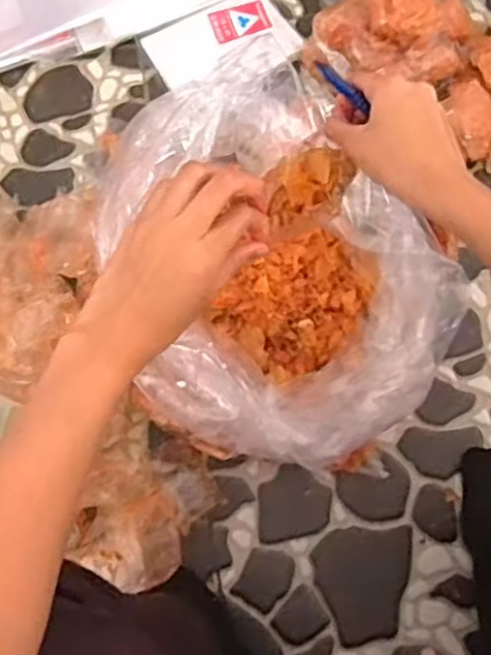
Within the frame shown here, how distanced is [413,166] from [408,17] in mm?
451

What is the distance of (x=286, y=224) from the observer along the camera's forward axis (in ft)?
1.474

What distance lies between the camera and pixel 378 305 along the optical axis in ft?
2.426

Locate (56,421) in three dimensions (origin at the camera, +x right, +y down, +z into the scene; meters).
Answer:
(-0.095, 0.046, 0.366)

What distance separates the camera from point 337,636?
691mm

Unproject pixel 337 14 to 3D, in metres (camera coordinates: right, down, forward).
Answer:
(0.107, -0.366, 0.779)

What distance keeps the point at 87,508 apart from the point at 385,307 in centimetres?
36.2

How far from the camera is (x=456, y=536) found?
0.711 metres

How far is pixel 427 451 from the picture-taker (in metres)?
0.737

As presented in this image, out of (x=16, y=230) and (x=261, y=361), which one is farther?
(x=16, y=230)

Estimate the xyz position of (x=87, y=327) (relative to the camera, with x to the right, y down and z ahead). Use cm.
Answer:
(-8.8, -0.1, 39.8)

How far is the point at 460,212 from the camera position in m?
0.377

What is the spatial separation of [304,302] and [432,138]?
1.084 ft

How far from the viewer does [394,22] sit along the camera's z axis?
29.63 inches

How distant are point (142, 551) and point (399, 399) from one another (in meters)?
0.276

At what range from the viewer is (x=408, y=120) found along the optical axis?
0.403 meters

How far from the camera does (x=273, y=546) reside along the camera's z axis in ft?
2.364

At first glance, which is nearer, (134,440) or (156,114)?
(156,114)

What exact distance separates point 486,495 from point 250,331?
28.6 cm
